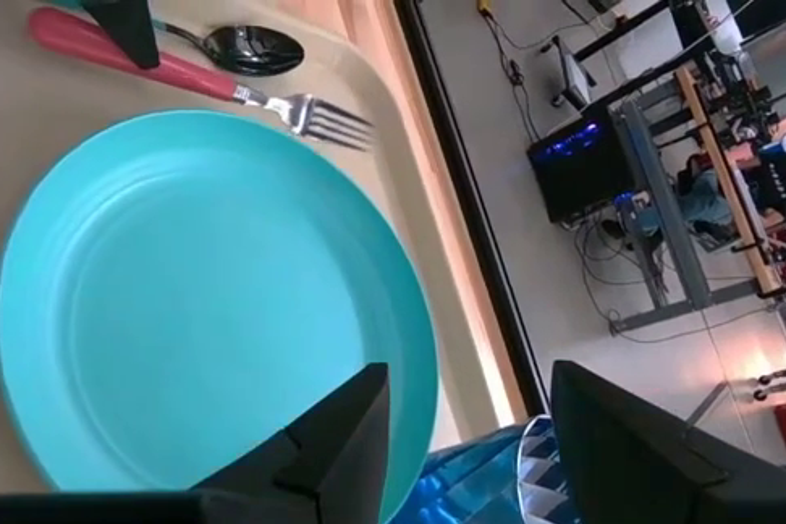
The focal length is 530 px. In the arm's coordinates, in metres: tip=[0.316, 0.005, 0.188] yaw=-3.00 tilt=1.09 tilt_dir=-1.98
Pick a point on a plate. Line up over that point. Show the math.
Plate: at (211, 288)
Where the gripper would land: (141, 481)
Error right in the picture ≈ 0.012 m
Error up in the picture ≈ 0.102 m
Picture right, in the arm's axes = (cos(yaw), sin(yaw)) = (cos(-3.00), sin(-3.00)) = (-0.990, -0.141)
Picture up, in the arm's axes = (-sin(yaw), cos(yaw)) = (0.141, -0.990)
Move = error right × picture right + error up × picture up = 0.012 × (-0.990, -0.141) + 0.102 × (0.141, -0.990) = (0.003, -0.103) m
Goal = tip + move = (0.316, 0.005) + (0.003, -0.103) = (0.319, -0.098) m
Length of the move = √(0.003² + (-0.103)²) = 0.103 m
Already lined up (within 0.02 m)? 0.103 ≥ 0.02, so no
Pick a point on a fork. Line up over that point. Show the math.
Fork: at (67, 34)
Where the gripper would land: (141, 481)
Error right in the picture ≈ -0.092 m
Error up in the picture ≈ 0.197 m
Picture right, in the arm's axes = (cos(yaw), sin(yaw)) = (cos(-3.00), sin(-3.00)) = (-0.990, -0.141)
Picture up, in the arm's axes = (-sin(yaw), cos(yaw)) = (0.141, -0.990)
Move = error right × picture right + error up × picture up = -0.092 × (-0.990, -0.141) + 0.197 × (0.141, -0.990) = (0.119, -0.182) m
Goal = tip + move = (0.316, 0.005) + (0.119, -0.182) = (0.435, -0.177) m
Length of the move = √(0.119² + (-0.182)²) = 0.217 m
Already lined up (within 0.02 m)? 0.217 ≥ 0.02, so no
